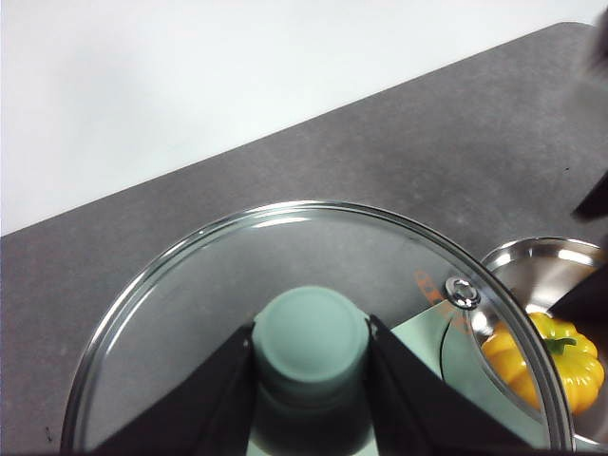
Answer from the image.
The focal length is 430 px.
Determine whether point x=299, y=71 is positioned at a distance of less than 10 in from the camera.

No.

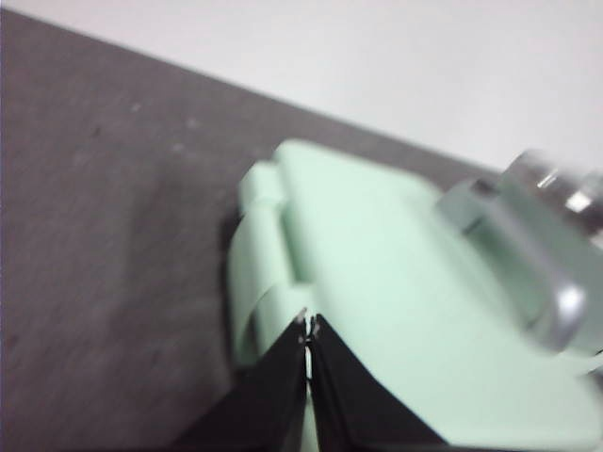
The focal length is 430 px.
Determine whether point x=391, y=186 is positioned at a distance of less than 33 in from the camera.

Yes.

